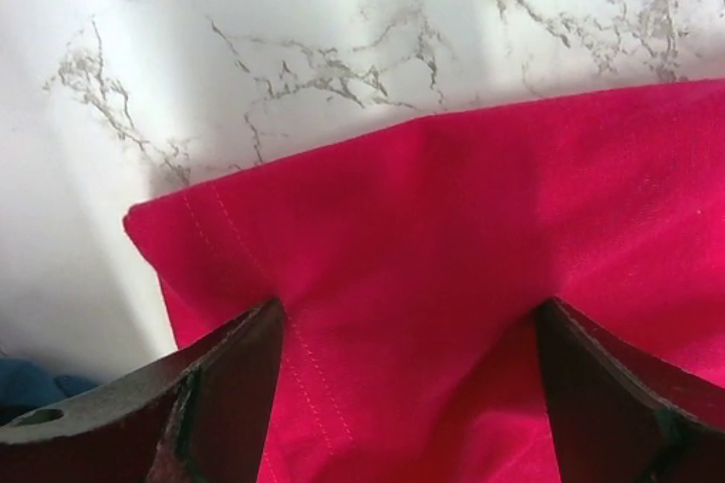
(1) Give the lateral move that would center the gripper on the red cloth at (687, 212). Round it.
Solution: right: 7 centimetres
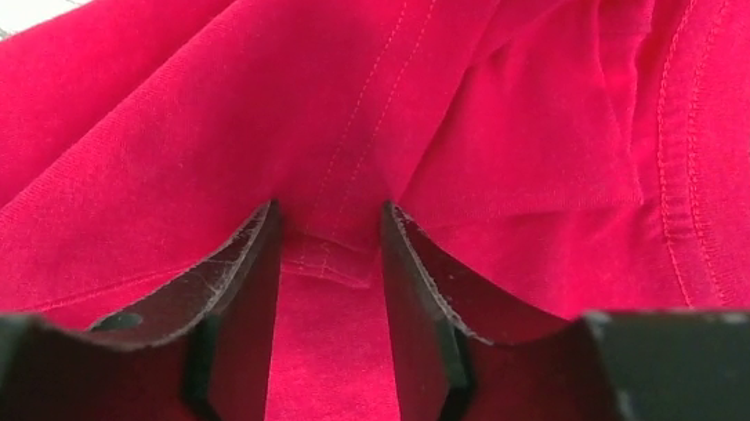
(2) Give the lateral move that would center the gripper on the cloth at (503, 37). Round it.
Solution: right: 5 centimetres
